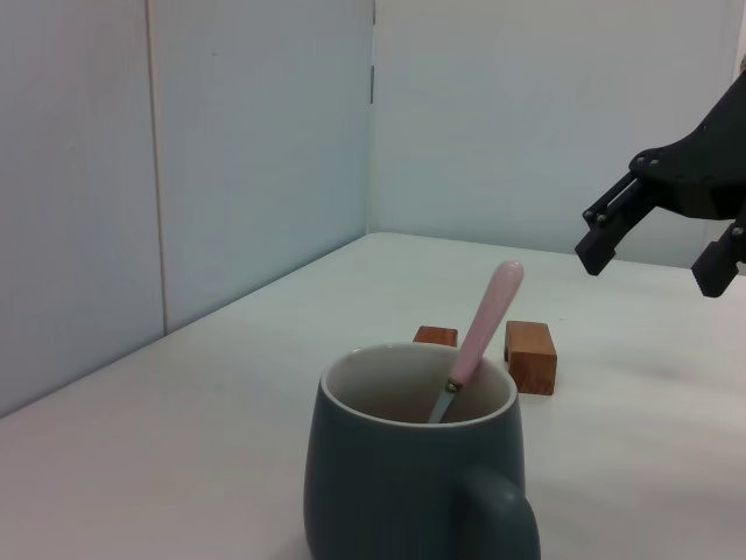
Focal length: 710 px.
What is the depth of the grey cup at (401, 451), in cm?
27.7
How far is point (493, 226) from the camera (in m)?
0.864
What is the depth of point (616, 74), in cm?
77.2
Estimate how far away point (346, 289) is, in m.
0.677
